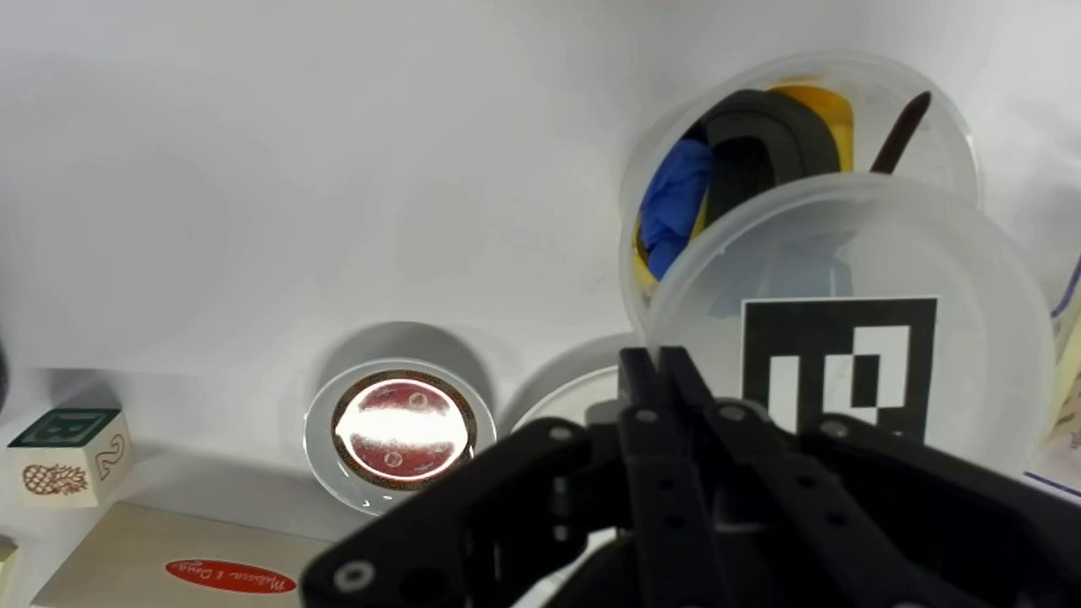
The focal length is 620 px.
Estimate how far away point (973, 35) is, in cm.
24.9
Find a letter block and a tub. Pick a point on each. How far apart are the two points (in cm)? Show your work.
Letter block: pixel (71, 456), depth ≈ 25.2 cm
Tub: pixel (895, 84), depth ≈ 25.1 cm
Difference across the image ≈ 36.7 cm
Depth difference = 25.2 - 25.1 = 0.1 cm
Distance = sqrt(difference across the image^2 + depth difference^2) = sqrt(36.7^2 + 0.1^2) = 36.7 cm
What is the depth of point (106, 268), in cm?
25.7
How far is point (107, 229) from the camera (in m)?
0.251
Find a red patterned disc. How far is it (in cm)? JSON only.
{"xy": [401, 434], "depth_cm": 29.2}
